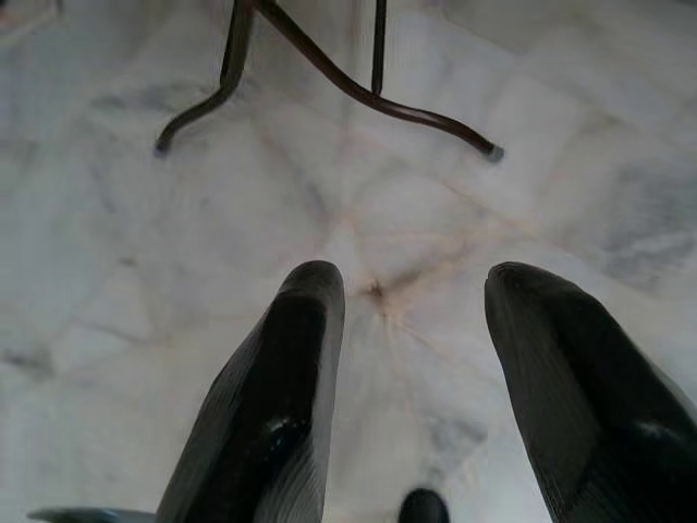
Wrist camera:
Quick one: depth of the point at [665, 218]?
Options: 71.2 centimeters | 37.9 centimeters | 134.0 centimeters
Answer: 71.2 centimeters
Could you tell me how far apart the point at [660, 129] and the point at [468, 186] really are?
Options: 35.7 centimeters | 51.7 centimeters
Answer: 35.7 centimeters
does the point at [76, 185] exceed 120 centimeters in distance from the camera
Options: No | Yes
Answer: No
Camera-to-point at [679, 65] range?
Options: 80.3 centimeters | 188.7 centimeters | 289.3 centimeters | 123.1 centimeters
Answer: 80.3 centimeters
